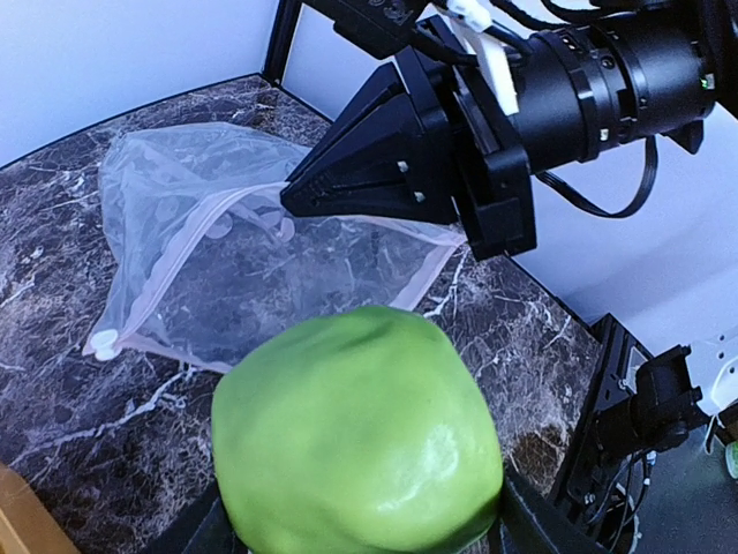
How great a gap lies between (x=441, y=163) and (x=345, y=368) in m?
0.096

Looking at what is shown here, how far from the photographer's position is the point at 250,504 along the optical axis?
7.2 cm

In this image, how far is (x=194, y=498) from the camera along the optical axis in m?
0.081

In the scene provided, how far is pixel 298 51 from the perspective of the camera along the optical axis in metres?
0.635

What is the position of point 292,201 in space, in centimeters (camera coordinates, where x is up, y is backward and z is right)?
(3.5, -17.7, -3.1)

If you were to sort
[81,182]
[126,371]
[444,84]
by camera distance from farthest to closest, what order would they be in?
[81,182]
[126,371]
[444,84]

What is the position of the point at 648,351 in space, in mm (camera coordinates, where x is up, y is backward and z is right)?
(-116, -509, 463)

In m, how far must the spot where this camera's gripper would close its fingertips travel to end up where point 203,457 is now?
0.225

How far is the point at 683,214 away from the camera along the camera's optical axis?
0.394m

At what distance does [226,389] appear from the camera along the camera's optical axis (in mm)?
88

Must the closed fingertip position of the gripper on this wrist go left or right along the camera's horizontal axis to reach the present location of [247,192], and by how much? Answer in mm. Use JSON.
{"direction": "left", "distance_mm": 53}

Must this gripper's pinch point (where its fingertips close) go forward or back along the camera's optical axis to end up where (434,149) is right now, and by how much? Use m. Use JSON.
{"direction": "forward", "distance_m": 0.045}

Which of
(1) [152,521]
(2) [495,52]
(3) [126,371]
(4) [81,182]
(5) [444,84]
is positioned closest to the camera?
(1) [152,521]

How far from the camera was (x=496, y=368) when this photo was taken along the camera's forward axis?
0.400 m

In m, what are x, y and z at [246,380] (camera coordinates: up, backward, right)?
(-0.023, -0.086, -0.026)

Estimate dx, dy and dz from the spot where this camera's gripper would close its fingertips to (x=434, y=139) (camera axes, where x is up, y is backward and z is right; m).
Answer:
(0.103, -0.040, 0.024)

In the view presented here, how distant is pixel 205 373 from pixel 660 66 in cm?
35.2

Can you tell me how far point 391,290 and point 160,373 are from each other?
245 mm

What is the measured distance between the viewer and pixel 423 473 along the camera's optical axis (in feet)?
0.224

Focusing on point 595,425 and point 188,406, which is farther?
point 595,425

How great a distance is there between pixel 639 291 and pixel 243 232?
1.788ft

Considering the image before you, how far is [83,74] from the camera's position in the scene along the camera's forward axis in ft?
1.272

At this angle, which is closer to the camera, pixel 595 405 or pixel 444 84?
pixel 444 84

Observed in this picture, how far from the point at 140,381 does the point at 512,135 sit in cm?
30.9

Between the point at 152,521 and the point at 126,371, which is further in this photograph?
the point at 126,371

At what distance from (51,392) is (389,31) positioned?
33.8cm

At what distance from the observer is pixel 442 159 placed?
14.2 centimetres
